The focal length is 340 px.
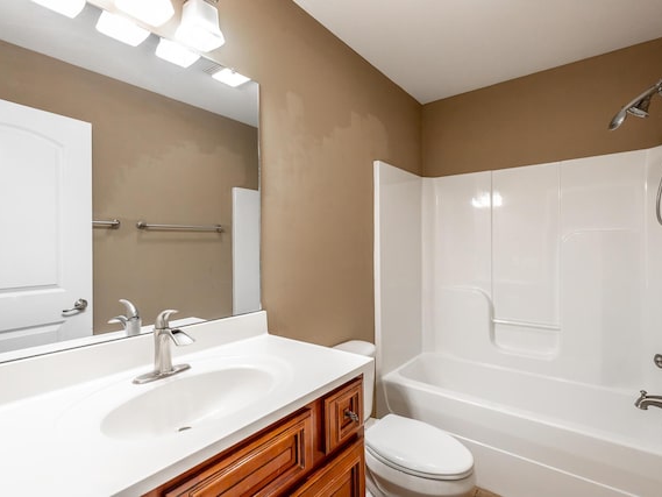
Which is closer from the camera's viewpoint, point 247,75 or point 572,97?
point 247,75

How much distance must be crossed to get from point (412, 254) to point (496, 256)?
0.60 metres

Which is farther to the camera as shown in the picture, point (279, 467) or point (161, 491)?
point (279, 467)

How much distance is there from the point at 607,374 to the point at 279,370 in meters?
2.17

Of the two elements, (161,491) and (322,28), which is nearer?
(161,491)

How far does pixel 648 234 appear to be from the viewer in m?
2.00

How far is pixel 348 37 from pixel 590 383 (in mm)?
2556

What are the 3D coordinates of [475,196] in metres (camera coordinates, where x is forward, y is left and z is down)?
(2.58, -1.09, -0.39)

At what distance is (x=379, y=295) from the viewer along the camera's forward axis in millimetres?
2188

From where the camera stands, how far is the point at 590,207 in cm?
217

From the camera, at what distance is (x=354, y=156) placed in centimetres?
202

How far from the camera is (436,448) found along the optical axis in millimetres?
1514

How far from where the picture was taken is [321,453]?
0.94 metres

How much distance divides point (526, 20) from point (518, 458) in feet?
7.39

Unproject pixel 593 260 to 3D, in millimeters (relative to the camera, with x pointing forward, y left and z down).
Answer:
(2163, -1660, 74)

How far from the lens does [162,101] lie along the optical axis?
1195mm

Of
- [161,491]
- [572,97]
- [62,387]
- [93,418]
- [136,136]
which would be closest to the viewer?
[161,491]

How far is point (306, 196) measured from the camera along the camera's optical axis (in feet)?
5.56

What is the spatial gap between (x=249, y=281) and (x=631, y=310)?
2235 millimetres

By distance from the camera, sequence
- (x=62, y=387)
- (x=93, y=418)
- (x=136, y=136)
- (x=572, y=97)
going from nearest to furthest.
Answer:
(x=93, y=418), (x=62, y=387), (x=136, y=136), (x=572, y=97)

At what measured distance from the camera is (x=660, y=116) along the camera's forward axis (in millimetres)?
1963

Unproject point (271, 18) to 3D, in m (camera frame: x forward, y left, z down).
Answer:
(1.54, 0.27, -1.03)

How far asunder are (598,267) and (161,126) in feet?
8.25
